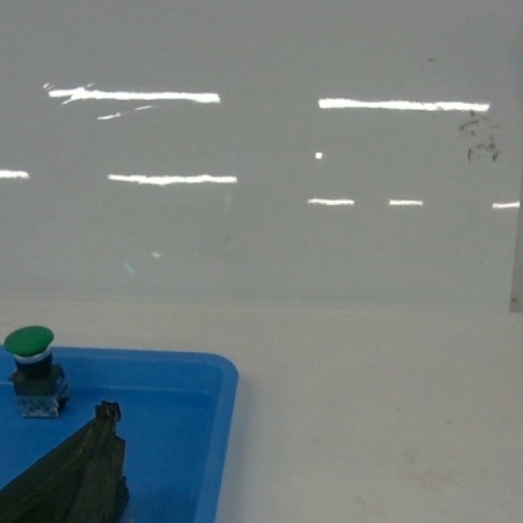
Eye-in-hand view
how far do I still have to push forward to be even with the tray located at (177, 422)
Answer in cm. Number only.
30.0

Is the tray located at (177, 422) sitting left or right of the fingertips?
left

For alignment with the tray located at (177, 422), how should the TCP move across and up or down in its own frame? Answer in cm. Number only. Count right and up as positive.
(-12.2, -26.2)

